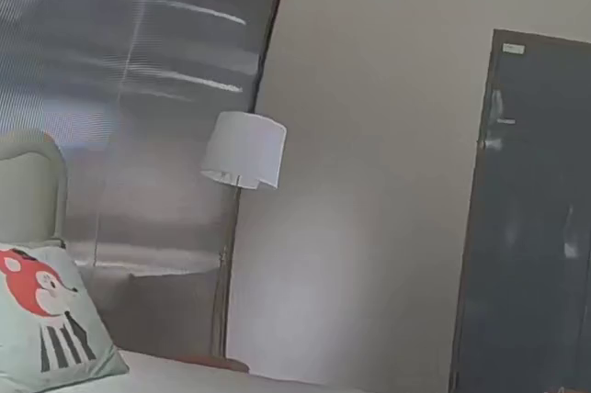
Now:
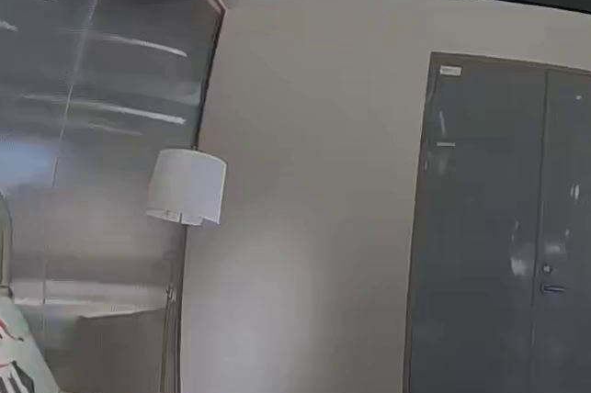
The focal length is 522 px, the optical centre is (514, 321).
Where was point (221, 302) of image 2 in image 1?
[272, 269]
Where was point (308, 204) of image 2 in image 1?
[365, 175]
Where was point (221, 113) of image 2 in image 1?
[278, 83]
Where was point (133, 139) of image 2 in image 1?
[190, 105]
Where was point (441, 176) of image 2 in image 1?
[501, 154]
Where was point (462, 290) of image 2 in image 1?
[517, 269]
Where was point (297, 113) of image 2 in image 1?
[357, 84]
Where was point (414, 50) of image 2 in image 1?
[478, 26]
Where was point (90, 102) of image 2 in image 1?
[151, 62]
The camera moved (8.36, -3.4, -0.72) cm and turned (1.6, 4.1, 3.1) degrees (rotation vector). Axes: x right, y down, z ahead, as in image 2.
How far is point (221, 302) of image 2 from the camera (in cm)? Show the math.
In image 1: (272, 269)
Lens distortion: too large to triangulate
Depth ≈ 274.0 cm
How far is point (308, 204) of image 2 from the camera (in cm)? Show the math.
In image 1: (365, 175)
Lens distortion: too large to triangulate
Depth ≈ 280.2 cm
